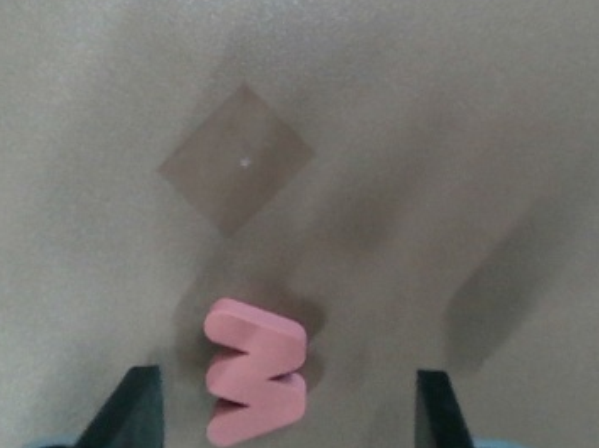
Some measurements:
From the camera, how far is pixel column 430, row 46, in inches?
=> About 5.8 inches
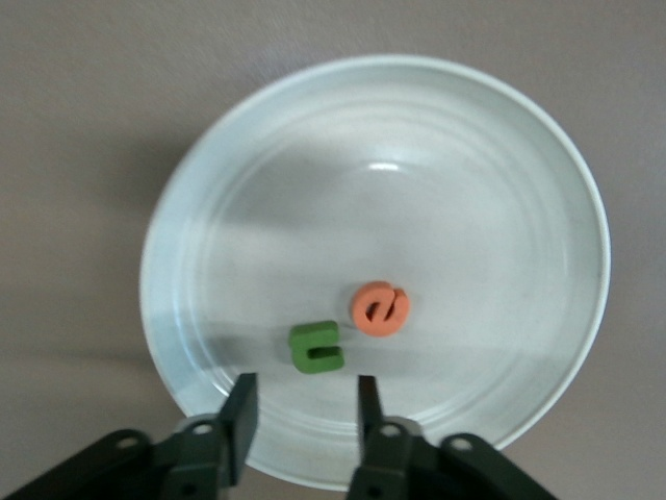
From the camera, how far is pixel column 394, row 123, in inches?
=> About 6.5 inches
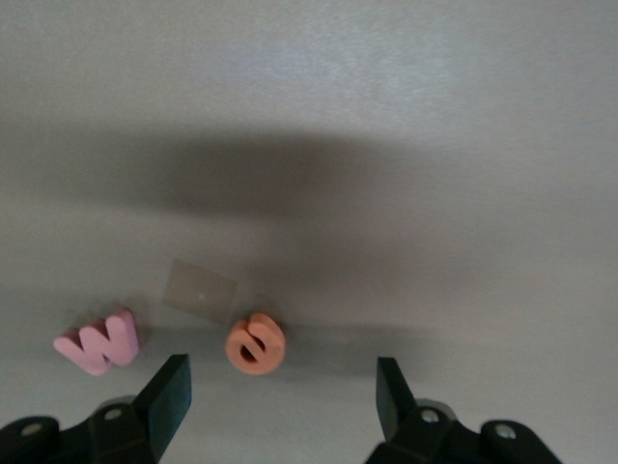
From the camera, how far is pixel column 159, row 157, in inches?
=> About 5.9 inches
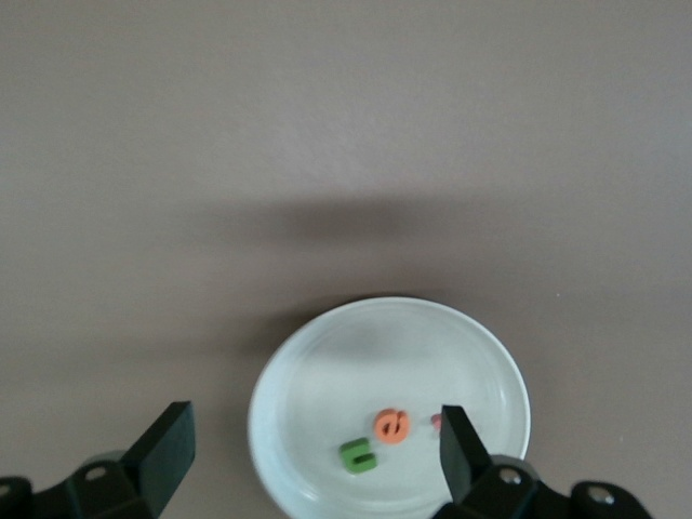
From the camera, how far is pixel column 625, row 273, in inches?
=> About 11.8 inches
